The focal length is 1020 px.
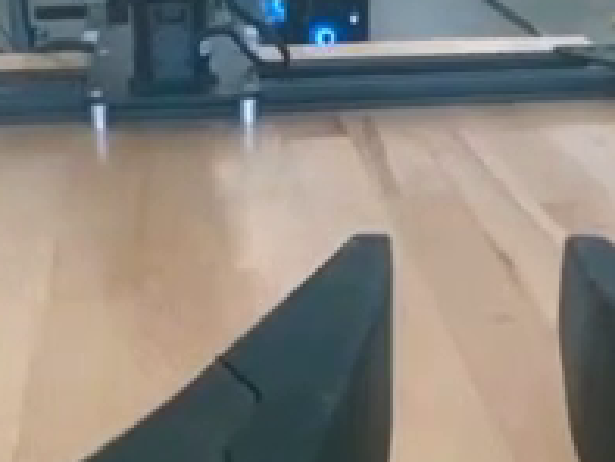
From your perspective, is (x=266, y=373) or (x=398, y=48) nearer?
(x=266, y=373)

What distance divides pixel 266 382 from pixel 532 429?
0.357 meters

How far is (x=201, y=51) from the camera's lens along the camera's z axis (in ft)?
2.494

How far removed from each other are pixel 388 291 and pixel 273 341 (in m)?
0.019

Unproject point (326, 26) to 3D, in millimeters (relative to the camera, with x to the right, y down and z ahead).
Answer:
(54, -559, 2742)

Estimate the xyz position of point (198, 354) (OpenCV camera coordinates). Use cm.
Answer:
(-4.8, 5.4, 46.6)

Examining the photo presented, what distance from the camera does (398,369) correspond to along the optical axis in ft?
1.485

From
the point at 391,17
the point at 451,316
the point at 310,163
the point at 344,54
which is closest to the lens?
the point at 451,316

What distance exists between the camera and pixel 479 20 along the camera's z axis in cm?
337.6

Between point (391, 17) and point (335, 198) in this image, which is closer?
point (335, 198)

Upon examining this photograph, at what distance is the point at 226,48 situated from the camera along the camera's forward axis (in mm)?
797

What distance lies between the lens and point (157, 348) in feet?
1.547

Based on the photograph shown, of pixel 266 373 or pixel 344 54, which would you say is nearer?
pixel 266 373

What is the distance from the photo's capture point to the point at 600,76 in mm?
800

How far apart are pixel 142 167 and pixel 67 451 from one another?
11.75 inches

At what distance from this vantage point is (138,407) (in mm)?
429

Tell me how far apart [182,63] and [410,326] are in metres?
0.347

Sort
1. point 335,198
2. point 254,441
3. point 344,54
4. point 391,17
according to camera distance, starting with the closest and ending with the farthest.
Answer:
point 254,441, point 335,198, point 344,54, point 391,17

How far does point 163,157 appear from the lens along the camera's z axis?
69.2 cm

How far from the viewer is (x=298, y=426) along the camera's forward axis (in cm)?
6.7

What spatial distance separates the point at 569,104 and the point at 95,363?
473mm

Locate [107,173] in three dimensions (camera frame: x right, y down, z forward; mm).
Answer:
(-127, -38, 663)

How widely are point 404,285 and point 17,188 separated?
264 mm
